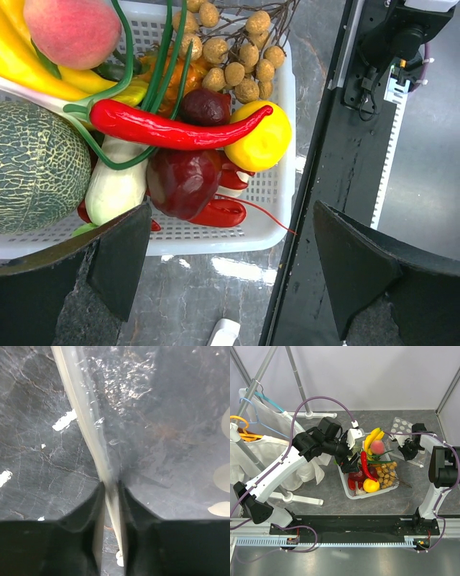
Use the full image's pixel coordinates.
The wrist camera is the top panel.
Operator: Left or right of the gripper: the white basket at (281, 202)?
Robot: right
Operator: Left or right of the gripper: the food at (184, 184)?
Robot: left
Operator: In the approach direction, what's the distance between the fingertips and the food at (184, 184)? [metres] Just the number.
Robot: 0.083
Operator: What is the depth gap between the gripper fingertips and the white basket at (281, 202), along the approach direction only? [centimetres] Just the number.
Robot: 10.1
